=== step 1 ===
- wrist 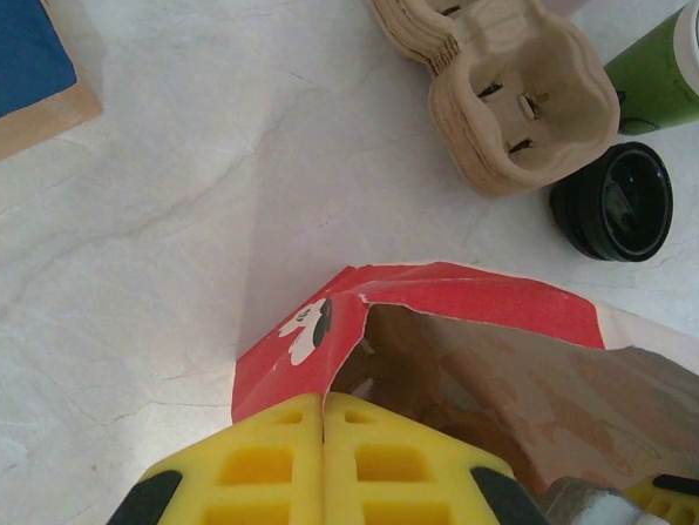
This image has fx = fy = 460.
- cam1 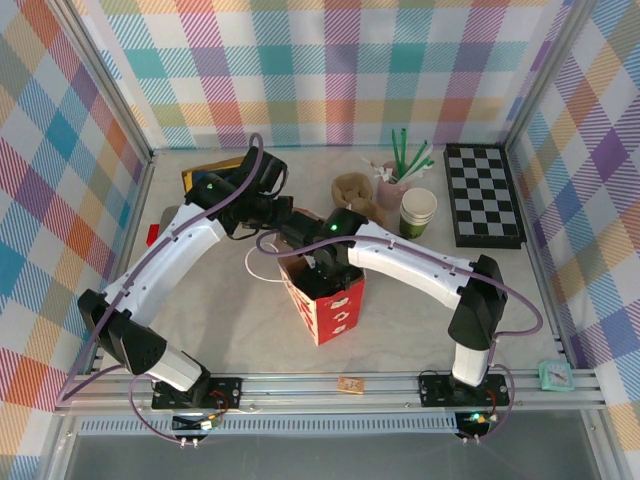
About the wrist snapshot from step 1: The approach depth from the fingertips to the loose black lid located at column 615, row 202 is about 0.271 meters.
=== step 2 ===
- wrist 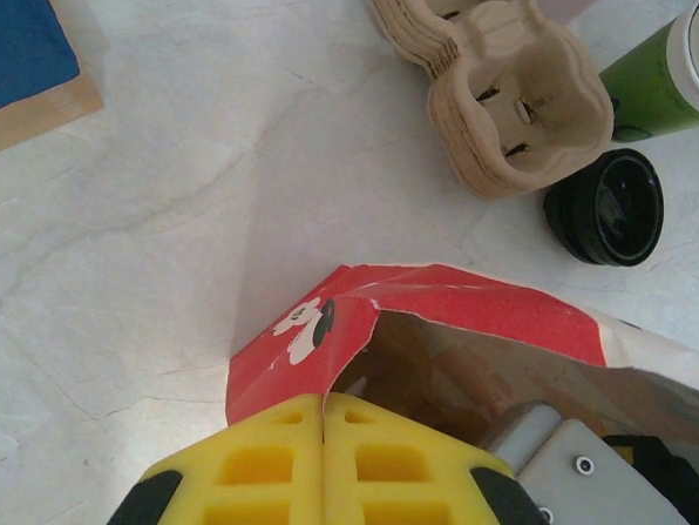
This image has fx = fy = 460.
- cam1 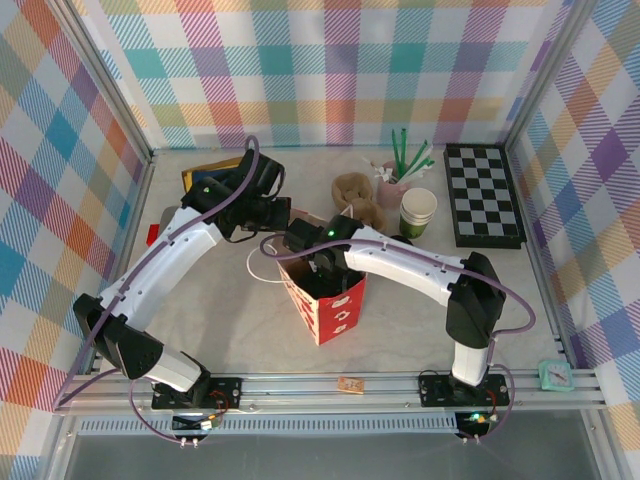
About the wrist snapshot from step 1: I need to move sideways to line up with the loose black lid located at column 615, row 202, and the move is 0.234 meters to the right.
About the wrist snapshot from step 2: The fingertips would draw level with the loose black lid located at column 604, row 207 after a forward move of 0.272 meters.
